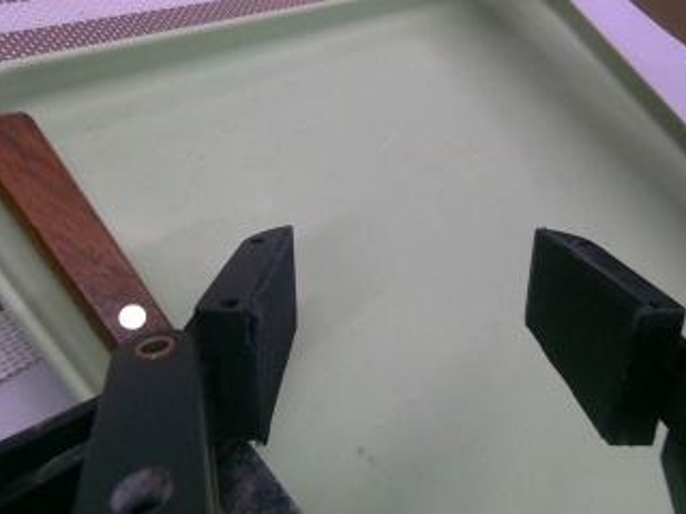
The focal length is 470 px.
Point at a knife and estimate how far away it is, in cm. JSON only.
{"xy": [61, 230], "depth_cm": 10.7}
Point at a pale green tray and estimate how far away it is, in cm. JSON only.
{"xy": [468, 129], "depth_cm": 22.1}
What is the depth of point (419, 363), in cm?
14.9
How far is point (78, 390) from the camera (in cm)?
9.5
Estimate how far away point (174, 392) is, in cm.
5.9
